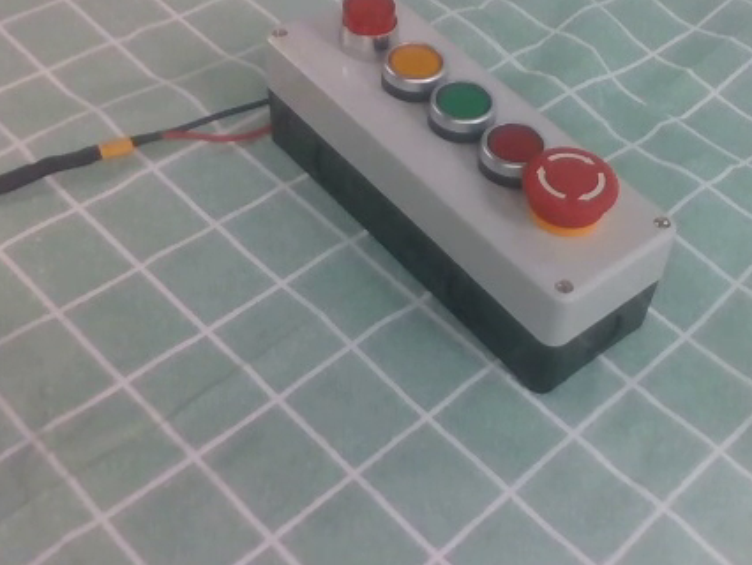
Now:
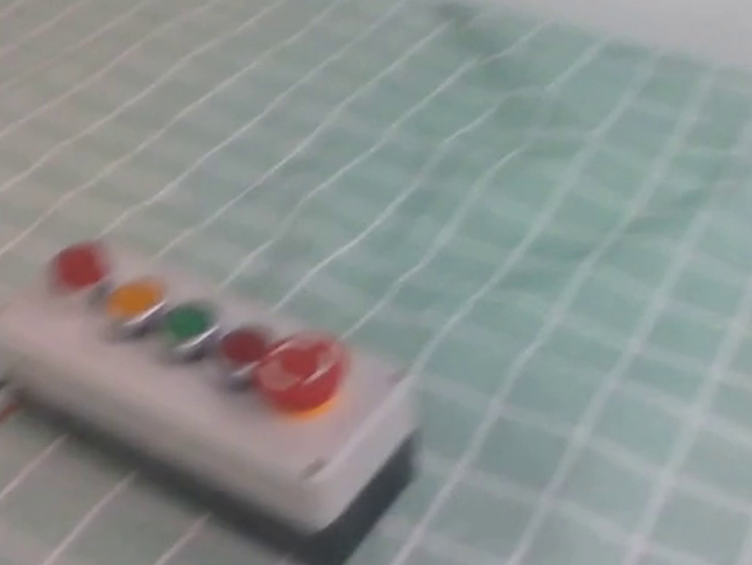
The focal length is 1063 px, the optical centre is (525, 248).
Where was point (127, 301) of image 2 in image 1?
[408, 62]
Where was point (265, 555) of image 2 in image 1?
[482, 351]
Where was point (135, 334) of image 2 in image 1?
[407, 96]
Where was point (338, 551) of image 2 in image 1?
[553, 372]
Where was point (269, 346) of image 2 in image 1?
[545, 152]
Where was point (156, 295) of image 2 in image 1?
[437, 65]
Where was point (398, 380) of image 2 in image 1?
[668, 224]
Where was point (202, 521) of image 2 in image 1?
[424, 298]
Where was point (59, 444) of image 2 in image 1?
[301, 180]
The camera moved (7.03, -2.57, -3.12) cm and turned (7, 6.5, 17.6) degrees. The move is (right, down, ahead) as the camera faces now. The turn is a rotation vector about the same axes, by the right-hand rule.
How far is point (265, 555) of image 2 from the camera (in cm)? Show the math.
Same point in image 1: (482, 351)
Lens distortion: small
With the camera's turn undone = (482, 351) rotated by (-7, -6.5, -17.6) degrees = (414, 511)
Parallax in x = 414 - 265 = 149 px
Pixels from centre = 414 - 525 = -111 px
Depth = (focal length * move right - pixels from centre * move ahead) / parallax = (1063 * 7.03 - (-111) * (-3.12)) / 149 = (7472.89 - 346.32) / 149 = 7126.57 / 149 = 47.8 cm
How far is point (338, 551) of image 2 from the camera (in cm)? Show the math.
Same point in image 1: (553, 372)
Lens distortion: small
With the camera's turn undone = (553, 372) rotated by (-7, -6.5, -17.6) degrees = (491, 508)
Parallax in x = 491 - 338 = 153 px
Pixels from centre = 491 - 525 = -34 px
Depth = (focal length * move right - pixels from centre * move ahead) / parallax = (1063 * 7.03 - (-34) * (-3.12)) / 153 = (7472.89 - 106.08) / 153 = 7366.81 / 153 = 48.1 cm
